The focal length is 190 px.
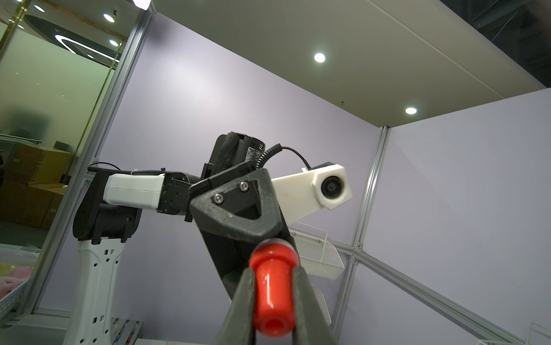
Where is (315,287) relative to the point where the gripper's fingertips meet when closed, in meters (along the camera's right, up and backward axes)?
(0.174, -0.398, -0.688)

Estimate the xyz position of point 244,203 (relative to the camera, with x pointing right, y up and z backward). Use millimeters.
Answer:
(-21, -25, -145)

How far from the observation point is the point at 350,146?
853 millimetres

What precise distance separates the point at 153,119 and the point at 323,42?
580mm

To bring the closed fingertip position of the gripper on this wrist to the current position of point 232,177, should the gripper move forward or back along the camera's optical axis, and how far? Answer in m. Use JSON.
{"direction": "forward", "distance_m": 0.071}

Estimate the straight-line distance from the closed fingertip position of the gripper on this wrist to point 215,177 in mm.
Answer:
95

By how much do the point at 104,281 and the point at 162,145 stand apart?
39.8 cm

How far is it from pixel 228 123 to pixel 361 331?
0.88m

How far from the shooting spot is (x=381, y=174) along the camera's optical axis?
0.85m

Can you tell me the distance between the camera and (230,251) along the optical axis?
0.524ft

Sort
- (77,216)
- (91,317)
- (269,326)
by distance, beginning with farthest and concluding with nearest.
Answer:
(77,216) > (91,317) > (269,326)

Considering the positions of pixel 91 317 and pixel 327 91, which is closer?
pixel 91 317

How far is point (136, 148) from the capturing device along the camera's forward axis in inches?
24.68

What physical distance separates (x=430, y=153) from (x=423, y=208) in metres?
0.18

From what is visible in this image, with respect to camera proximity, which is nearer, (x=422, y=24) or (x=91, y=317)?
(x=91, y=317)

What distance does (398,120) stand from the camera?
798 millimetres

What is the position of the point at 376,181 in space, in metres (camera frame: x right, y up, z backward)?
(0.461, -0.056, -0.855)

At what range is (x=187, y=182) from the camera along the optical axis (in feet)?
0.91

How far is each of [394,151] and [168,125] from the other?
2.919 ft

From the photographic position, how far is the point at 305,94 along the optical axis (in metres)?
0.80

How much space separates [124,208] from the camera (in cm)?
40.4

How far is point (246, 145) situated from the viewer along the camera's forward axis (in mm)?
245

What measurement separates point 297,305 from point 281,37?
667 mm

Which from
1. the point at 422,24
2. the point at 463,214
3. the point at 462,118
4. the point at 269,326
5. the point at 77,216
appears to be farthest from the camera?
the point at 462,118

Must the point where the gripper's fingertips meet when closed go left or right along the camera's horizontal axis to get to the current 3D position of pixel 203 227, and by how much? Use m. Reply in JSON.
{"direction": "left", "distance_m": 0.049}

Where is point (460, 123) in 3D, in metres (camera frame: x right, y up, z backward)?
(0.602, 0.132, -0.615)

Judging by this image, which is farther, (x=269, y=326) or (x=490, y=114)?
(x=490, y=114)
